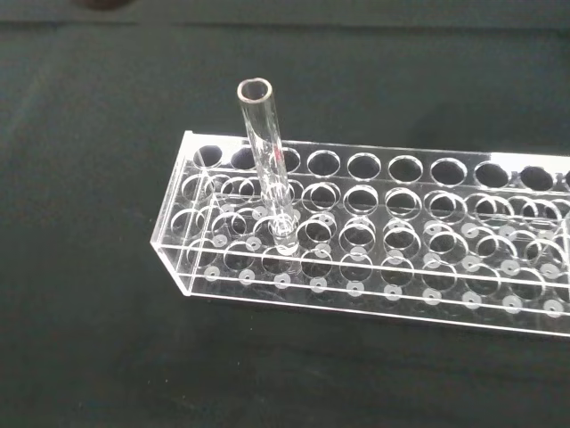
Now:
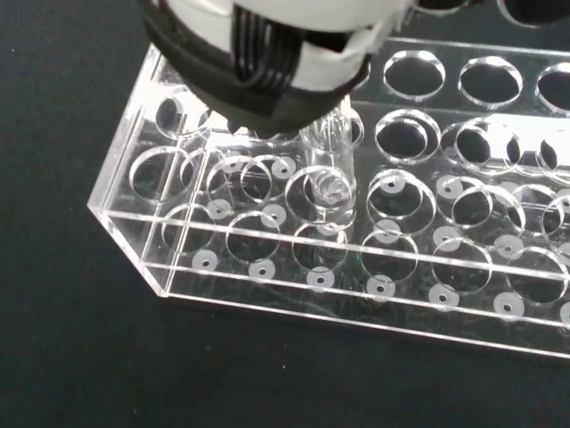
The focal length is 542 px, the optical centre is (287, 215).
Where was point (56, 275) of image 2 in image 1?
[121, 285]
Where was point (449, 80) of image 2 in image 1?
[343, 164]
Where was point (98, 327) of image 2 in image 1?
[149, 315]
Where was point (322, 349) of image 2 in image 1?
[284, 321]
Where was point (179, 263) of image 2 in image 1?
[197, 273]
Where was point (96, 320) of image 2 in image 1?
[147, 311]
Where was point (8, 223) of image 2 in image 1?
[88, 254]
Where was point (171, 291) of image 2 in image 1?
[192, 291]
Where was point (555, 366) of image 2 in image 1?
[420, 324]
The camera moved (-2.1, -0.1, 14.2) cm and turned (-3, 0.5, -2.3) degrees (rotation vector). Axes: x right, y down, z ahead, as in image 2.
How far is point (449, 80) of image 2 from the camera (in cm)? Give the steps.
Same point in image 1: (343, 164)
Lens distortion: small
With the camera's turn undone = (343, 164) rotated by (3, -0.5, 2.3) degrees = (341, 137)
Shift in x = 341 - 449 = -108 px
Pixels from centre = 341 - 287 = 54 px
Depth = (focal length * move right - pixels from centre * move ahead) / shift = (542 * (-2.1) - 54 * 14.2) / (-108) = (-1138.2 - 766.8) / (-108) = -1905 / (-108) = 17.6 cm
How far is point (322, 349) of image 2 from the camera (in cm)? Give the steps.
Same point in image 1: (284, 321)
Lens distortion: small
With the camera's turn undone = (284, 321) rotated by (3, -0.5, 2.3) degrees = (276, 292)
Shift in y = 292 - 349 = -57 px
Pixels from centre = 292 - 215 = 77 px
Depth = (focal length * move down - pixels from centre * move ahead) / shift = (542 * (-0.1) - 77 * 14.2) / (-57) = (-54.2 - 1093.4) / (-57) = -1147.6 / (-57) = 20.1 cm
